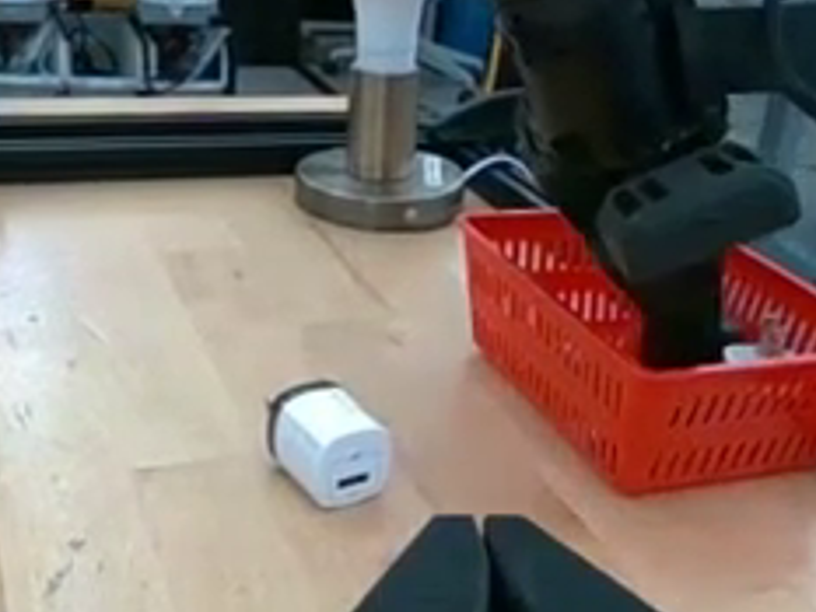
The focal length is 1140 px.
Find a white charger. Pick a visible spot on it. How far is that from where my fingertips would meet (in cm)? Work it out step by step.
Where the fingertips would meet: at (476, 558), depth ≈ 10.9 cm
White charger: at (327, 435), depth ≈ 37.0 cm
Forward = object depth − fingertip depth = 37.0 − 10.9 = 26.1 cm
Right of the fingertips ≈ -2.3 cm
Down from the fingertips ≈ 0.4 cm
Distance = √(forward² + right² + down²) = √(26.1² + (-2.3)² + 0.4²) = 26.2 cm
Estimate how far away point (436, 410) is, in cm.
44.7
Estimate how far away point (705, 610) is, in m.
0.349
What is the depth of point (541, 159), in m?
0.410
